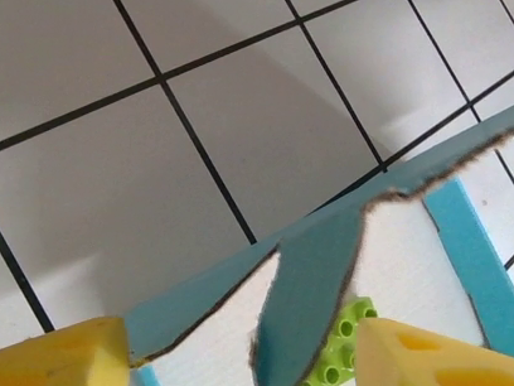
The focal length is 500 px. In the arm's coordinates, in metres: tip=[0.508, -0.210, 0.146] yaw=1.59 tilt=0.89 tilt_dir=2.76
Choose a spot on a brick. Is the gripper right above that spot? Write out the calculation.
Brick: pixel (330, 365)
Spot straight below the gripper: (100, 335)
Offset right in the image ≈ 0.106 m
Offset up in the image ≈ -0.013 m
Image right, in the arm's axes = (cos(yaw), sin(yaw)) = (cos(1.59), sin(1.59)) = (-0.019, 1.000)
Image up, in the arm's axes = (-sin(yaw), cos(yaw)) = (-1.000, -0.019)
Move = offset right × image right + offset up × image up = 0.106 × (-0.019, 1.000) + (-0.013) × (-1.000, -0.019) = (0.011, 0.106) m
New position = tip + move = (0.508, -0.210) + (0.011, 0.106) = (0.519, -0.104) m
Length of the move = √(0.011² + 0.106²) = 0.107 m
Lined up (within 0.02 m)? 0.107 ≥ 0.02, so no
